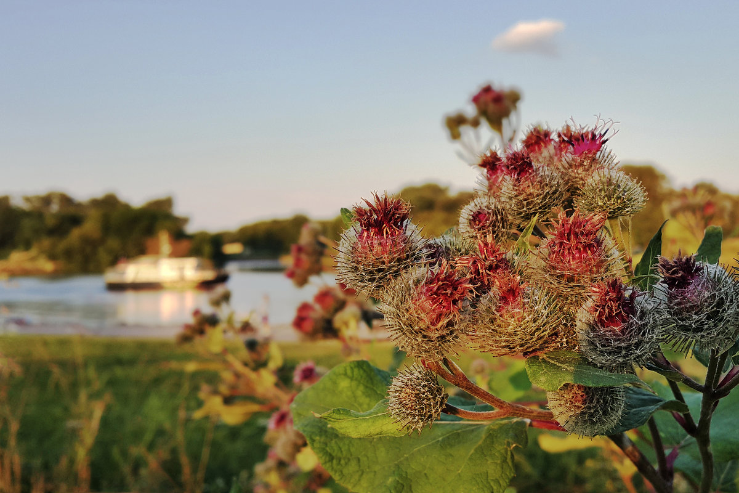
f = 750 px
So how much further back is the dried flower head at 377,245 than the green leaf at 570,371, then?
Roughly 0.036 meters.

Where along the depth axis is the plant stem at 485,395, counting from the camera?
0.245 meters, roughly.

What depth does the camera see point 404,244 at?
Roughly 0.248 meters from the viewpoint.

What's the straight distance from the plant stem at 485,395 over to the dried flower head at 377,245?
About 0.060 meters apart.

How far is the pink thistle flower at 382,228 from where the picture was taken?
0.252 meters, roughly.

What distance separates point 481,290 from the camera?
It's about 0.231 meters away.

